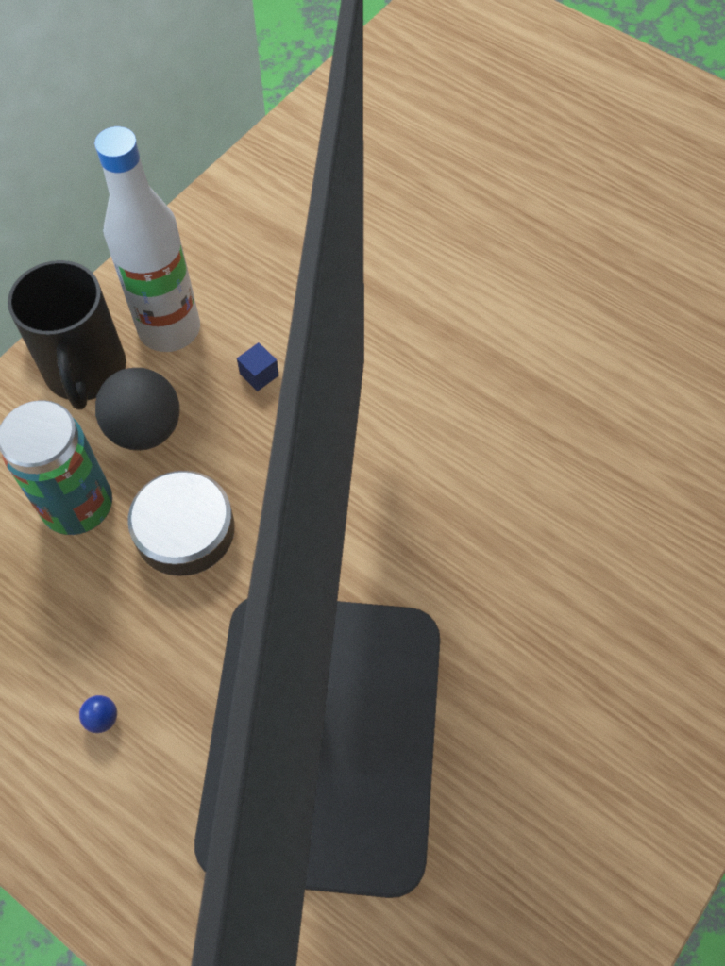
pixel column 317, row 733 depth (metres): 0.654
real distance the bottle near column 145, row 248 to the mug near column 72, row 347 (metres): 0.107
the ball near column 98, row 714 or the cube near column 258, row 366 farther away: cube
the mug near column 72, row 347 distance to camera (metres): 0.855
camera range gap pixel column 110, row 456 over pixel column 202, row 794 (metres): 0.143
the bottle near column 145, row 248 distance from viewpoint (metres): 0.825
